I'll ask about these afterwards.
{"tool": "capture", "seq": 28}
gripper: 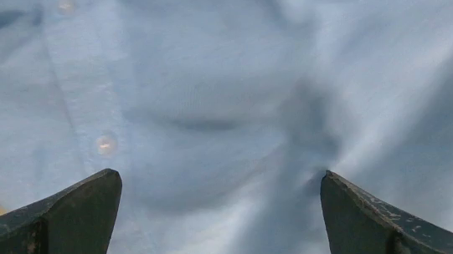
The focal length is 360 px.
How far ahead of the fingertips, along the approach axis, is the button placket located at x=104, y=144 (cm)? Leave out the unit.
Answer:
5.6
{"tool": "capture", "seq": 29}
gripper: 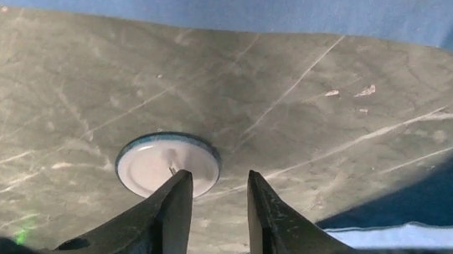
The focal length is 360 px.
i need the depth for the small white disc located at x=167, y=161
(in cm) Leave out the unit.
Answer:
14.7
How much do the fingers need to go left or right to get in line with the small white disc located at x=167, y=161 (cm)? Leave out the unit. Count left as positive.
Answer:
2.1
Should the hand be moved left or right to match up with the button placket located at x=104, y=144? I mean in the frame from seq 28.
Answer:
left
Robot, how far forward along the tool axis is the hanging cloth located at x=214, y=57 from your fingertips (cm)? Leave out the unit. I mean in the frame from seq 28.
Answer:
8.3
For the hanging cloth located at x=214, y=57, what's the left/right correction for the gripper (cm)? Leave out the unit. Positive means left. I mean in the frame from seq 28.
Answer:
0.5
